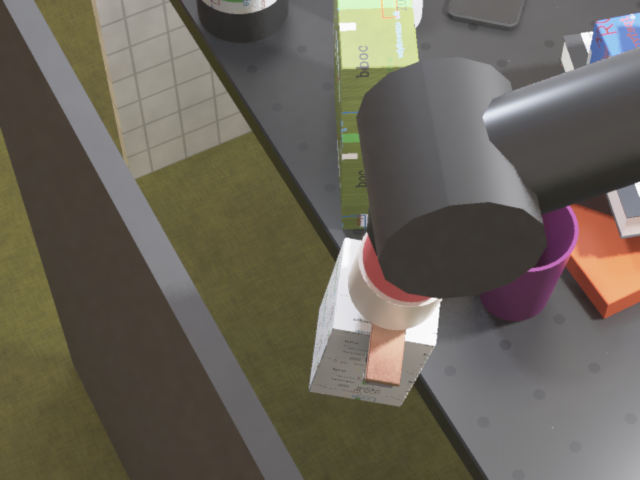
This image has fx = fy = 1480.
Question: The surface at [213, 67] or the surface at [359, 390], which one's closer? Reply in plain English.
Answer: The surface at [359, 390], it seems.

Question: The surface at [501, 5] or the surface at [539, 414], which one's closer? Reply in plain English.
Answer: The surface at [539, 414], it seems.

Question: The surface at [443, 295] or the surface at [58, 105], which one's closer? Reply in plain English.
Answer: The surface at [443, 295], it seems.

Question: How far is the surface at [213, 67] from the surface at [58, 105]? No need to be exact. Reply in plain English.
Answer: Estimated: 0.40 m.

Question: How far off is the surface at [605, 455] from whoever took this picture? No need to be exact. Reply in plain English.
Answer: 1.16 m.

Question: how far between the surface at [359, 390] and the surface at [539, 414]
No need to be exact. Reply in plain English.
Answer: approx 0.18 m

